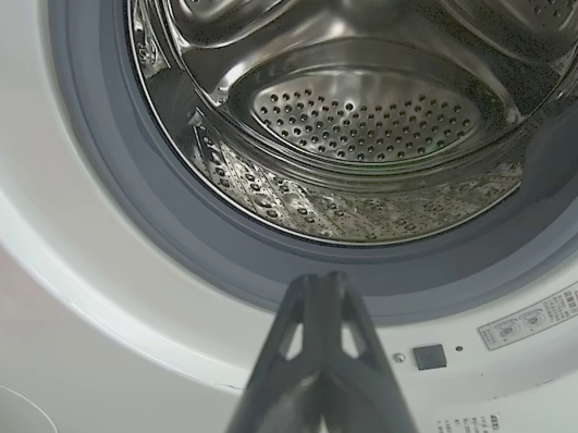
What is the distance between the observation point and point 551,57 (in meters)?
0.617

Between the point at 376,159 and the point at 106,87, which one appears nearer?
the point at 106,87

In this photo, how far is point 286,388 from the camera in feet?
0.254

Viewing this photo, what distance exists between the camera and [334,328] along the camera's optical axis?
0.090 meters

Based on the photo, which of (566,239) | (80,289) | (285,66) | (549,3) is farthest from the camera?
(285,66)

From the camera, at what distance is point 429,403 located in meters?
0.396

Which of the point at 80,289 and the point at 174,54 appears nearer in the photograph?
the point at 80,289

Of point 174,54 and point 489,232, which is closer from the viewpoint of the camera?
point 489,232

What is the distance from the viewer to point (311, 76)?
73.6 cm

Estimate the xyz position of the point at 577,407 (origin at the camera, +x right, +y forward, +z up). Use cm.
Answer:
(20.8, 36.1, -13.8)

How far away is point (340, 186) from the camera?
2.438ft

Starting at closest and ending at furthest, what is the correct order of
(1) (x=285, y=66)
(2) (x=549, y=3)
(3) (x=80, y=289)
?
(3) (x=80, y=289), (2) (x=549, y=3), (1) (x=285, y=66)

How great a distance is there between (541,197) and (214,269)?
225 mm

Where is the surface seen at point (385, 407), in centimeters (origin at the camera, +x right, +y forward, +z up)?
(1.3, 7.2, -2.7)

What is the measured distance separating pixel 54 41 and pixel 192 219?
137 mm

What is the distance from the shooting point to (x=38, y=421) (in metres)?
0.492

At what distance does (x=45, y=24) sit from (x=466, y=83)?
0.518 metres

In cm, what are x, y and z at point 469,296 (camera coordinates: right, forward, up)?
(12.2, 35.1, -5.4)

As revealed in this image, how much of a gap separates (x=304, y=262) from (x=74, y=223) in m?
0.165

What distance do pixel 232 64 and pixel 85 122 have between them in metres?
0.427

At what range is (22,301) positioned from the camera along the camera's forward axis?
0.406 m

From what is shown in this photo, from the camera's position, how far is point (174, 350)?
0.423m

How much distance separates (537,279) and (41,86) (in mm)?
331
